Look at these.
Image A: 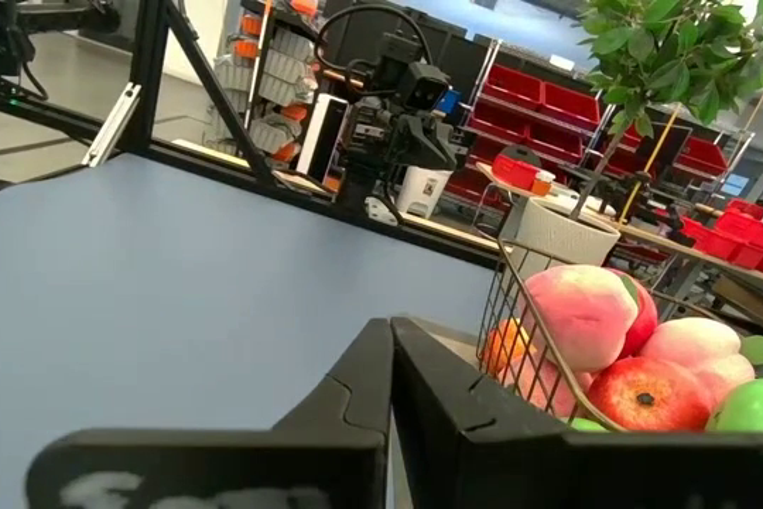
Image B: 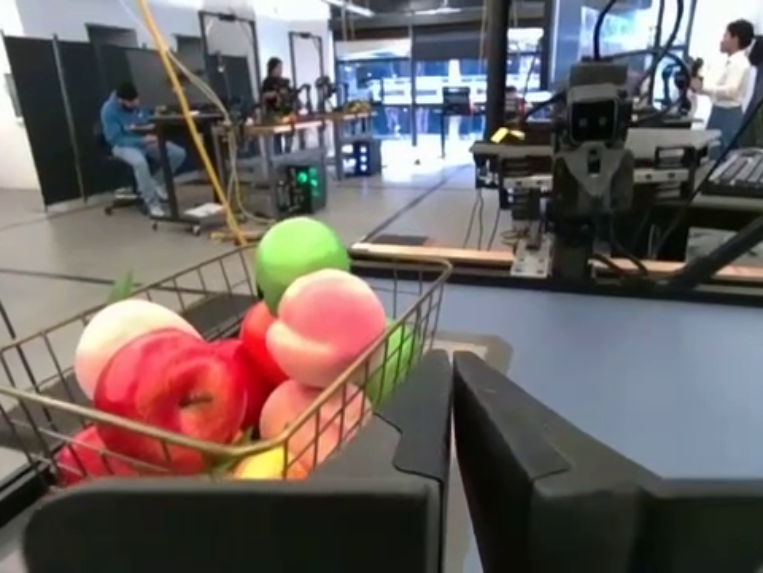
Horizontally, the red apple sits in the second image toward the left.
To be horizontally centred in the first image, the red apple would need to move left.
